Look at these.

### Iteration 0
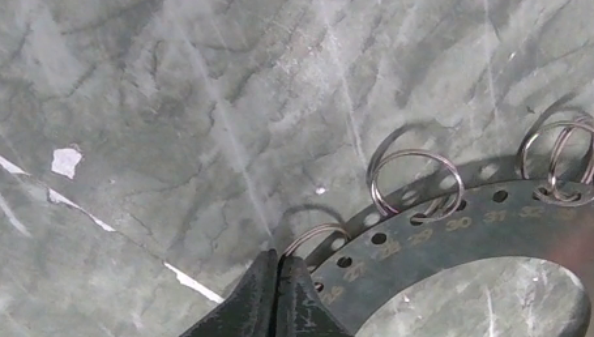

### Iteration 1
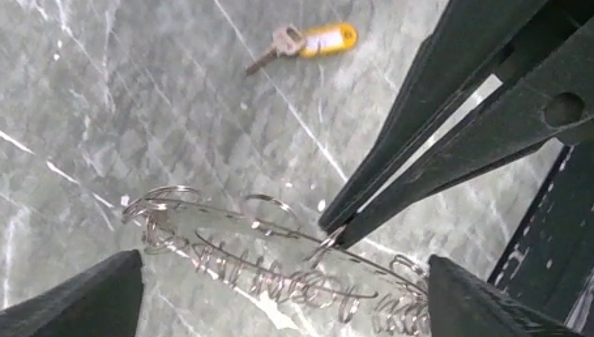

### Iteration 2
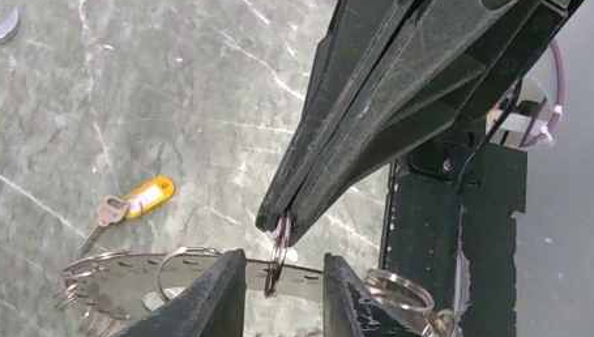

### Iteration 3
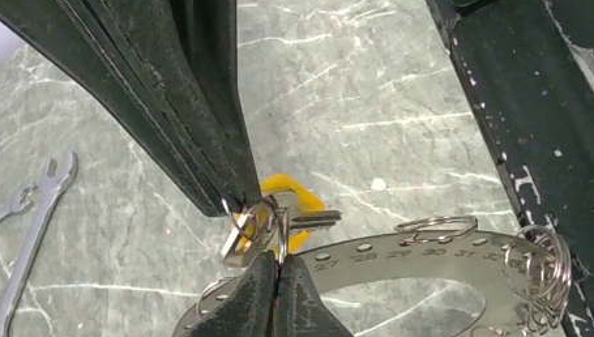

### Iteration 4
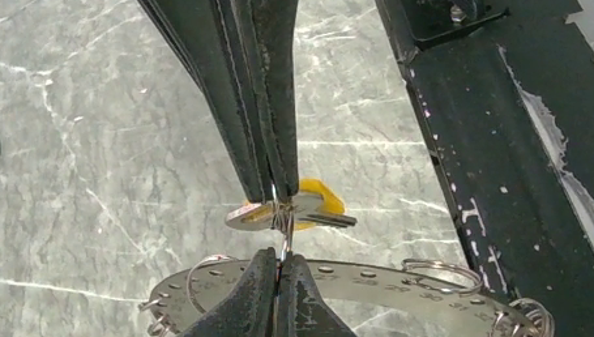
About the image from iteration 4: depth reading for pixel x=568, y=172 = 0.324 m.
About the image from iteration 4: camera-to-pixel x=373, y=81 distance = 0.418 m.
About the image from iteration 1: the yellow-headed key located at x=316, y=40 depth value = 0.441 m.
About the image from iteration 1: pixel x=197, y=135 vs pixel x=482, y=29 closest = Pixel x=482, y=29.
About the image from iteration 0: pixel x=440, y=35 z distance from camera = 0.128 m.
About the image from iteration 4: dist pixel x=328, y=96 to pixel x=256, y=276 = 0.314 m.
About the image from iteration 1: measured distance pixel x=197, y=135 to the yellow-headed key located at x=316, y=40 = 0.117 m.
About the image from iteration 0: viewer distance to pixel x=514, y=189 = 0.153 m.
